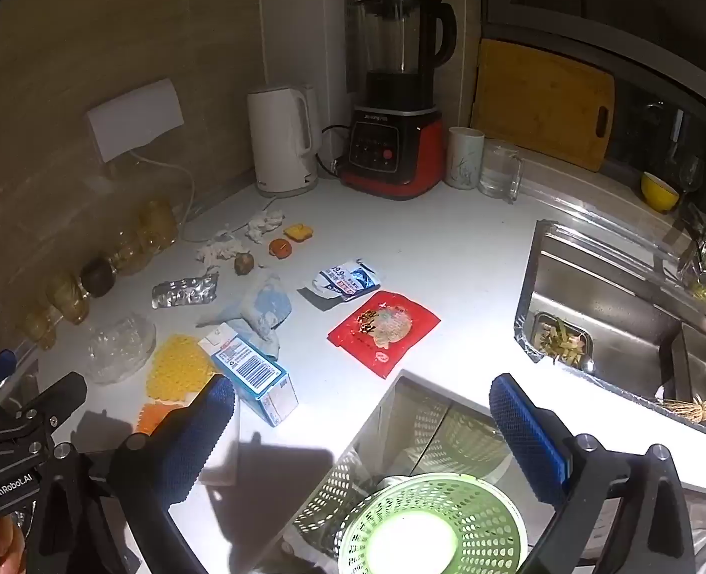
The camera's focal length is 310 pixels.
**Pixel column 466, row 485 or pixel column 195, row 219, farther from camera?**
pixel column 195, row 219

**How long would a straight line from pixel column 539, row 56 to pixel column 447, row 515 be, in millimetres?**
~1075 millimetres

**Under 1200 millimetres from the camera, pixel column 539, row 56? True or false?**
true

